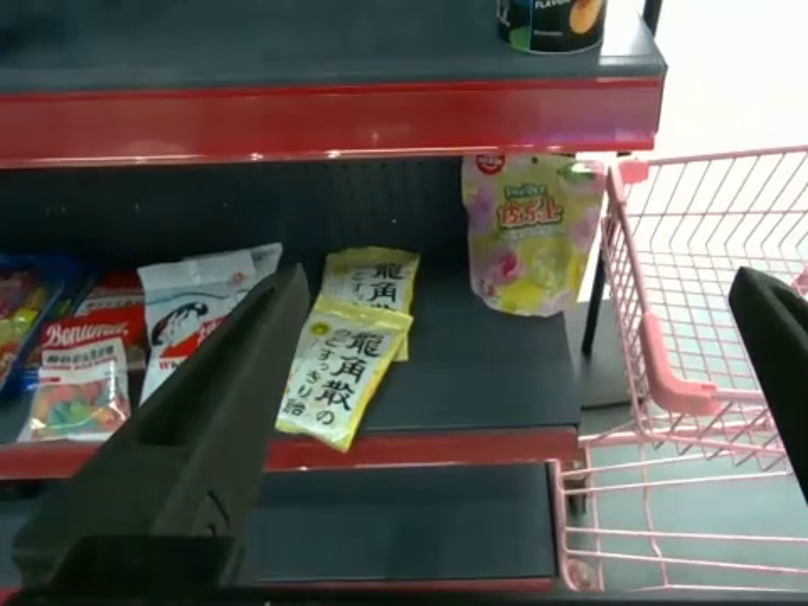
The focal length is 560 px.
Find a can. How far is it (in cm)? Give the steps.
Position in the image: (546, 26)
Edge pixels: (499, 26), (603, 26)
Apparent span = 603 - 499 = 104 px
Physical span: about 6.0 cm
Distance from the camera = focal length * physical span / apparent span = 560 * 6.0 / 104 = 32.3 cm
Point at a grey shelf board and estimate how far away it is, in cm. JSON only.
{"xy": [85, 44], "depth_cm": 33.8}
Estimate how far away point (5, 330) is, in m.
0.71
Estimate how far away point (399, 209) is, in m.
0.76
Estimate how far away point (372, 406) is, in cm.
65.6
